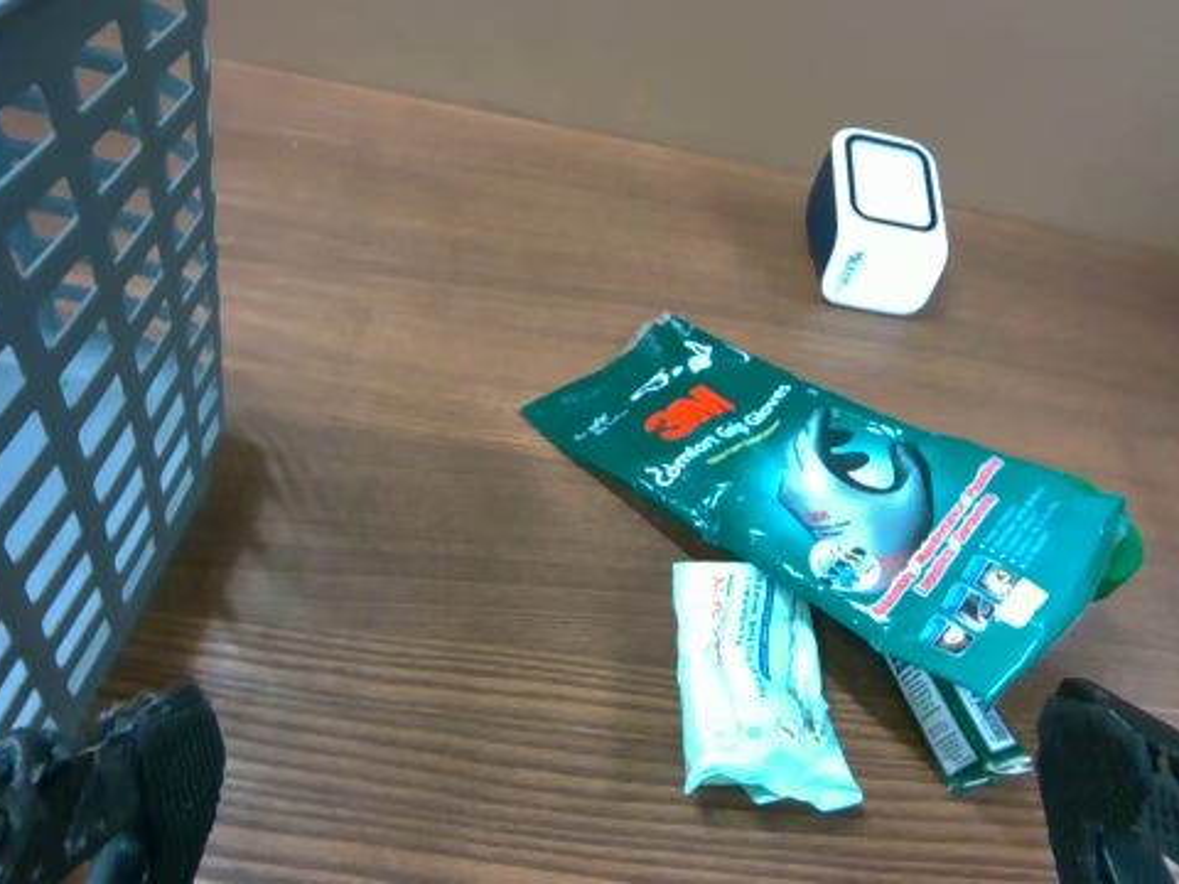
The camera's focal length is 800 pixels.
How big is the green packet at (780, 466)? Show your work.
Actual size ~ 29.0 cm
Edge pixels: (590, 374), (1080, 613)
Size in the image = sqrt((1080 - 590)**2 + (613 - 374)**2) = 545 px
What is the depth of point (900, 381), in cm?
56.8
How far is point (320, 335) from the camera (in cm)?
47.4
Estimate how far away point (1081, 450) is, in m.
0.561
